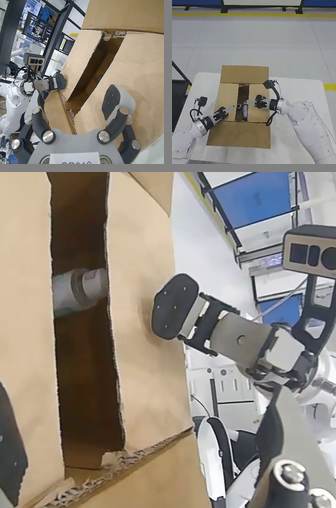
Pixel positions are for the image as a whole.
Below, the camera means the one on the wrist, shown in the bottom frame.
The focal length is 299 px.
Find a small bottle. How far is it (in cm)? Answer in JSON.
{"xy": [78, 289], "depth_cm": 28.1}
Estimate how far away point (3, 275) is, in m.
0.136
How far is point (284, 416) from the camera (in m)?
0.103
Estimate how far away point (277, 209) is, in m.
4.149
